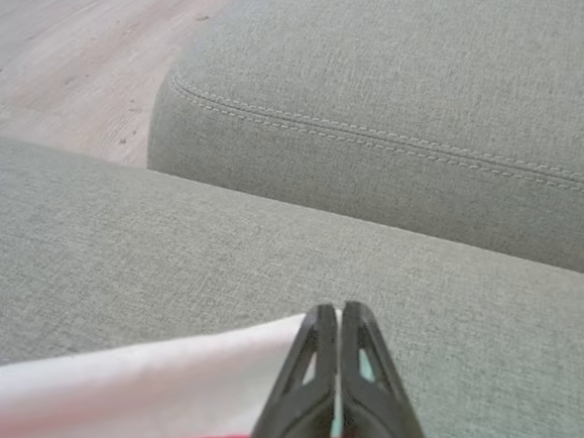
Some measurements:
Let me know the depth of the surface at 286,236.
about 20.9 cm
How do the surface at 514,199 and the surface at 193,297 compare, which is closer to the camera?
the surface at 193,297
which one closer to camera, the surface at 384,263 or the surface at 82,86?
the surface at 384,263
